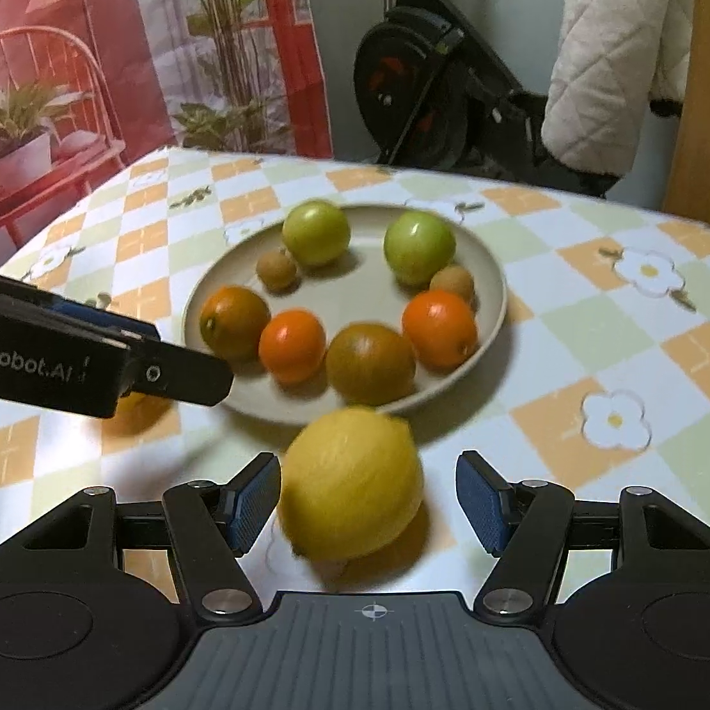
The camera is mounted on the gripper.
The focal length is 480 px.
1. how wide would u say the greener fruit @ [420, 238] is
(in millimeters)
around 45 mm
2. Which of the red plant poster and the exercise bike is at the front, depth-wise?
the red plant poster
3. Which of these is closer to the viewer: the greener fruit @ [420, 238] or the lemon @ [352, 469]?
the lemon
